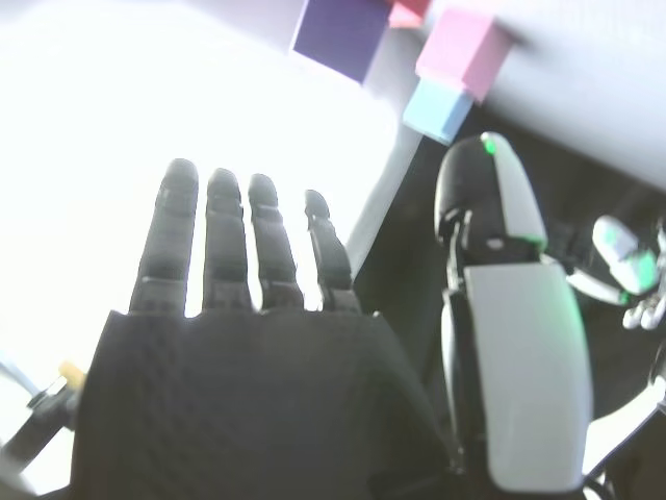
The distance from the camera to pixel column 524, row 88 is 44.1 cm.
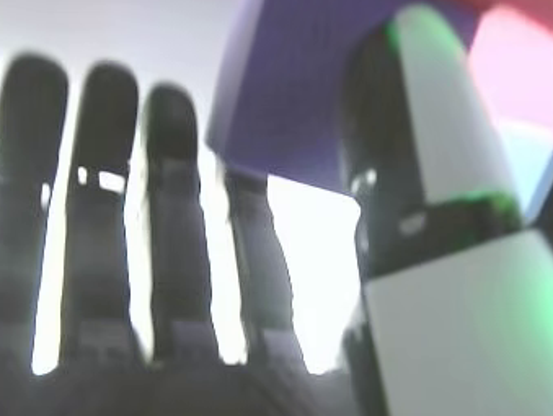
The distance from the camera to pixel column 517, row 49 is 25.6 cm.
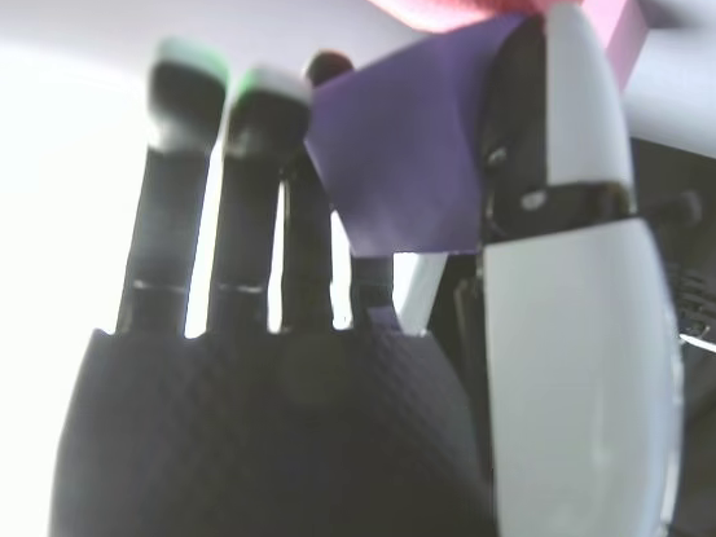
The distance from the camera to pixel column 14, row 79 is 21.7 cm.
